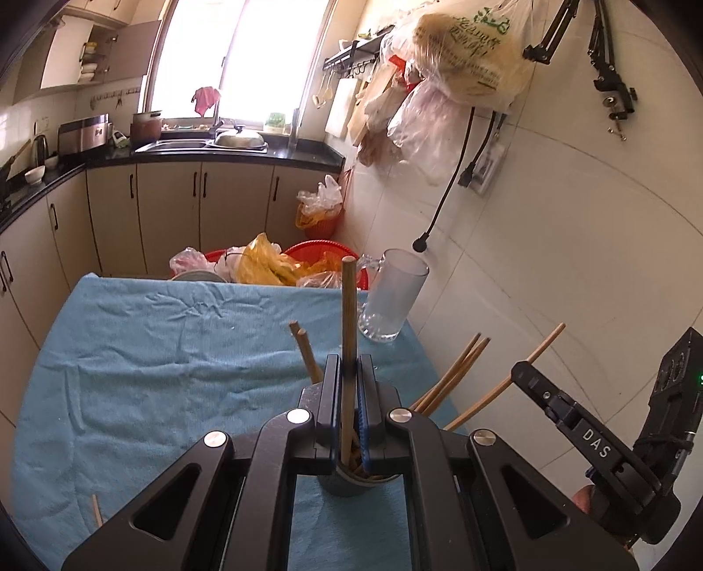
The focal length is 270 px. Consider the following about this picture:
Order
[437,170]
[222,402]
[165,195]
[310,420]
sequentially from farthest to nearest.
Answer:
[165,195] → [437,170] → [222,402] → [310,420]

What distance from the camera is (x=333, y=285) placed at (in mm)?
779

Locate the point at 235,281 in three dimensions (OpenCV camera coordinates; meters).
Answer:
(-0.342, -0.034, 0.764)

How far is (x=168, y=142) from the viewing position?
114.9cm

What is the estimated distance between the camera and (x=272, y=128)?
1.49 meters

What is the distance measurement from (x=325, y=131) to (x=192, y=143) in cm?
83.6

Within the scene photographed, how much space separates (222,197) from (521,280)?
1300 millimetres

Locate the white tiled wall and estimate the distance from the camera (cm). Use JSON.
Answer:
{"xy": [571, 264], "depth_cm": 31.0}

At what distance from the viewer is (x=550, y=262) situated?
34.8 centimetres

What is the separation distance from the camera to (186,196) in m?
1.11

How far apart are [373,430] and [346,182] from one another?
125.6cm

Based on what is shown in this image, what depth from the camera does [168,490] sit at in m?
0.04

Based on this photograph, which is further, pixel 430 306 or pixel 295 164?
pixel 295 164

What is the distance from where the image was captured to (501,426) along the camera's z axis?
1.353 ft

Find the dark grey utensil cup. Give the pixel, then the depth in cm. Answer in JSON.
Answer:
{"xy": [347, 483], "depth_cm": 20.7}

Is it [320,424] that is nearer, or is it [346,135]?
[320,424]

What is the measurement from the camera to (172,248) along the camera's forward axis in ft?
4.10

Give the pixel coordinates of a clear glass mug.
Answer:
[391, 299]

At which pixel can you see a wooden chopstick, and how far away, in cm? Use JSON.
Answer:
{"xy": [348, 308], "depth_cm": 11.1}

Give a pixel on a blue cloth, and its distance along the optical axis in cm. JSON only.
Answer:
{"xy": [154, 352], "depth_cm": 31.6}

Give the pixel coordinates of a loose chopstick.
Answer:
[96, 510]

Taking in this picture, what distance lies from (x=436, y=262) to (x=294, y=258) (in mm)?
477

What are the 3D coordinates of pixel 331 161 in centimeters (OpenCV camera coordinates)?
(-9.4, -69.0, 130.1)
